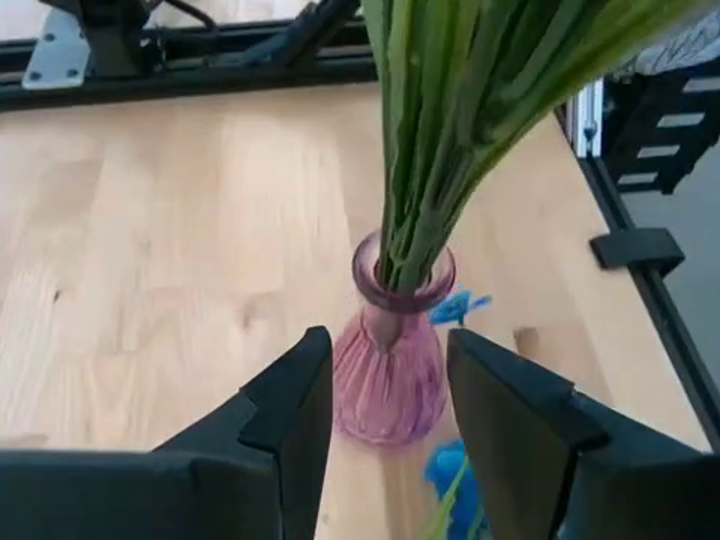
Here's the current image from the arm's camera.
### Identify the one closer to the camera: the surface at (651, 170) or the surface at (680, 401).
The surface at (680, 401)

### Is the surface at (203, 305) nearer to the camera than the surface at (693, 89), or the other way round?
The surface at (203, 305)

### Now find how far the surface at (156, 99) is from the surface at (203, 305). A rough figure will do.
218 mm

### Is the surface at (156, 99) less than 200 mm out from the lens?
No

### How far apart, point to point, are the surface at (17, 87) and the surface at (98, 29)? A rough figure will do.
99 mm

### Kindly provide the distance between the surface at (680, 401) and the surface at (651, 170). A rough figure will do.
358 mm

